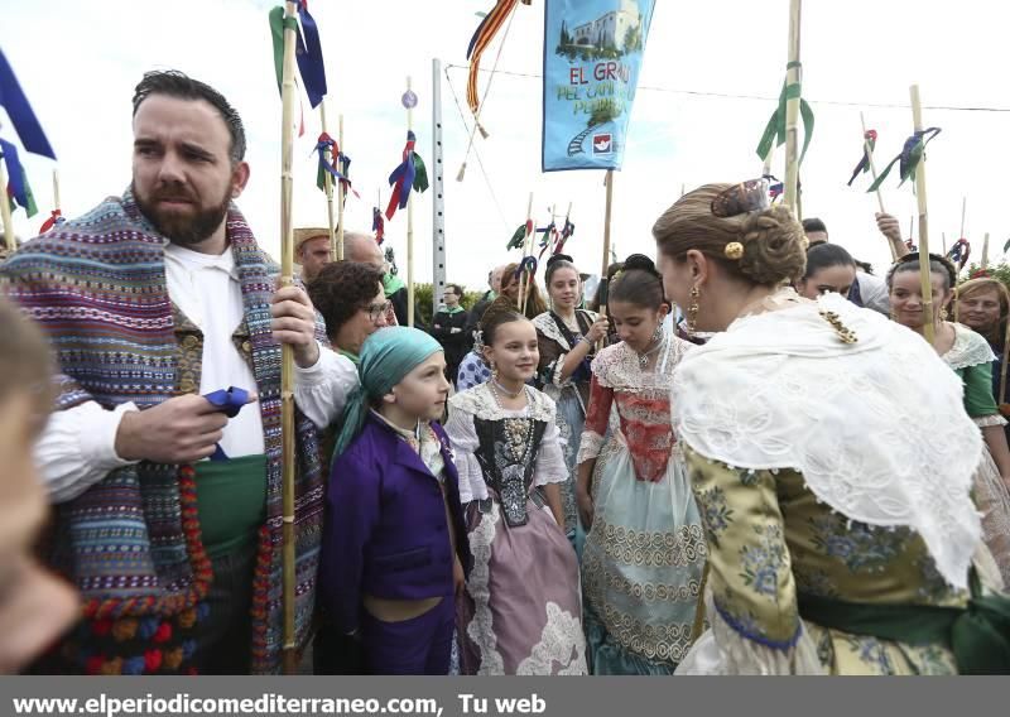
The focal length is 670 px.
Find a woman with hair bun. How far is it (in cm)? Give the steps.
Position in the image: (638, 492)
Edges: (638, 254), (641, 670)
Size in the image = sqrt((641 - 638)^2 + (670 - 254)^2) = 416 px
Physical size ≈ 111.8 cm
Depth = focal length * physical size / size in the image = 670 * 111.8 / 416 = 180.1 cm
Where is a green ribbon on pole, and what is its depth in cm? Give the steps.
Position in the image: (779, 120)
Edges: (766, 158), (799, 65)
Size in the image = sqrt((799 - 766)^2 + (158 - 65)^2) = 99 px
Physical size ≈ 21.5 cm
Depth = focal length * physical size / size in the image = 670 * 21.5 / 99 = 145.5 cm
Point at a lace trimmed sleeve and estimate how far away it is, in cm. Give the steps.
Position in the image: (595, 420)
Edges: (587, 460), (595, 371)
Size in the image = sqrt((595 - 587)^2 + (460 - 371)^2) = 89 px
Physical size ≈ 26.0 cm
Depth = focal length * physical size / size in the image = 670 * 26.0 / 89 = 195.7 cm
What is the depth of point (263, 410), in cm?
114.6
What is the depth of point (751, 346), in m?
0.959
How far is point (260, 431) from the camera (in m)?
1.148
